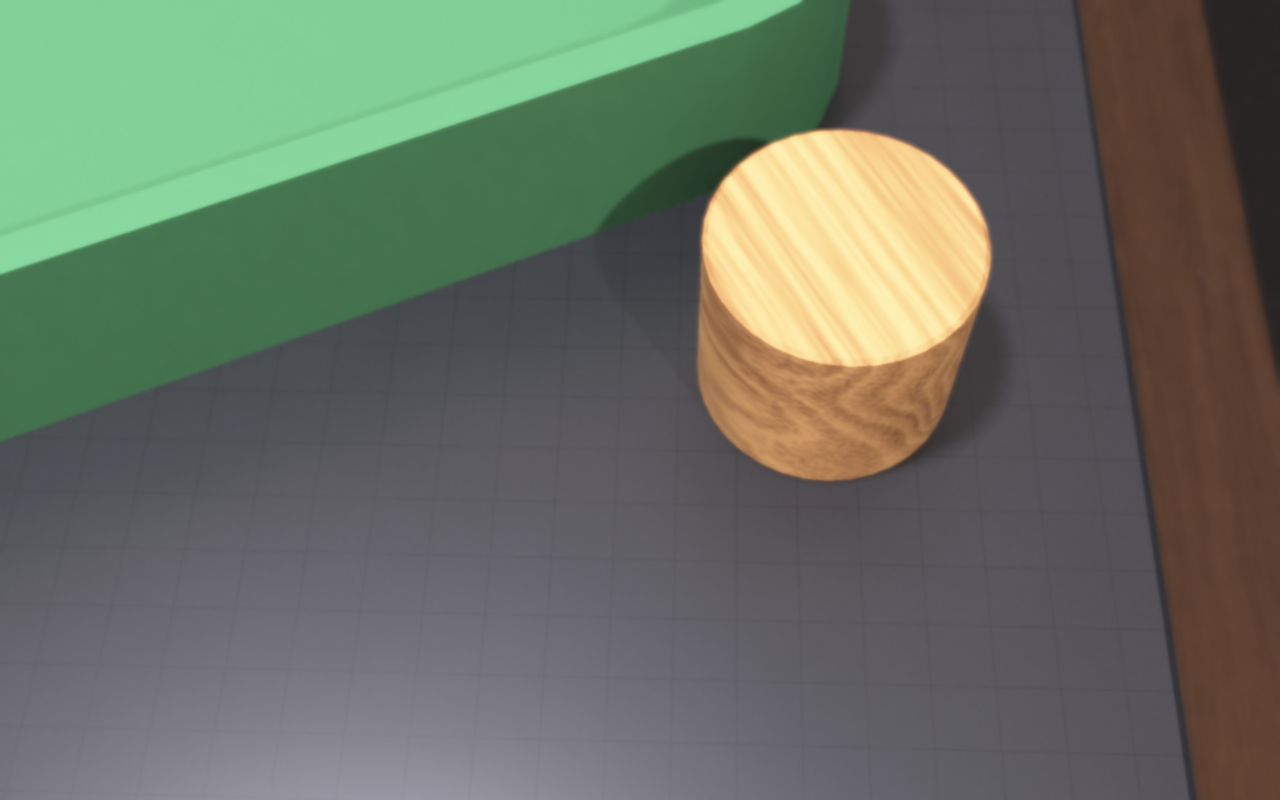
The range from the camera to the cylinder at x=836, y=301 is 236 millimetres.
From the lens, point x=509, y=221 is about 279 millimetres away.
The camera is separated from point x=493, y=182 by 268 millimetres.
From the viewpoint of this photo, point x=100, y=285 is 249 millimetres away.
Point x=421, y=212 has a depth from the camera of 266 millimetres.
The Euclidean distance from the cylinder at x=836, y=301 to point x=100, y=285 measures 120 millimetres.
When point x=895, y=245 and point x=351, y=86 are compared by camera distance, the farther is point x=351, y=86.
